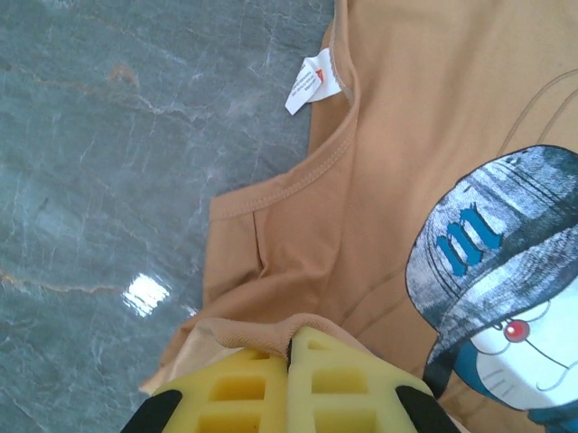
[request] i need the depth for the white neck label at pixel (309, 83)
Answer in millimeters.
[reply] 201 millimetres
[request] Is the spot at pixel (49, 215) more distant from the camera than 100 millimetres? Answer yes or no.
[reply] Yes
[request] Tell me the distance between the white neck label at pixel (309, 83) and the spot at pixel (144, 279). Answer in millimeters.
[reply] 154 millimetres
[request] distance from camera to the spot at pixel (573, 335), in millimeters?
[reply] 211 millimetres
[request] Give an estimate of the distance between the spot at pixel (573, 335) and the spot at pixel (440, 262). Answer in millimeters.
[reply] 91 millimetres
[request] Depth to the spot at pixel (440, 262), please. Answer in millimeters.
[reply] 212 millimetres
[request] Find the real distance, not the image one, between the spot at pixel (257, 78) and the spot at pixel (265, 61). Answer in millimeters.
[reply] 10 millimetres
[request] How far is it from the spot at pixel (434, 308) over to the spot at pixel (49, 215), in millimeters?
[reply] 245 millimetres
